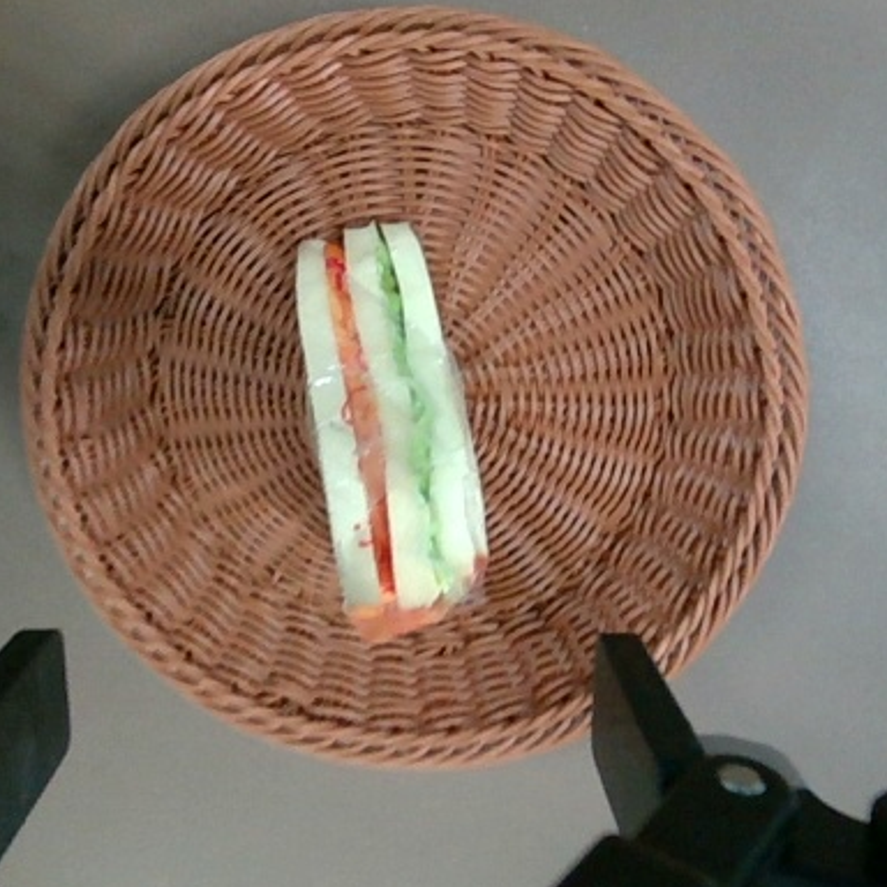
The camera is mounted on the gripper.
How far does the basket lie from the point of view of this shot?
0.362 m

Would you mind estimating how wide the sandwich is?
0.050 m

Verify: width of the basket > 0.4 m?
no

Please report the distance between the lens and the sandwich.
0.289 m

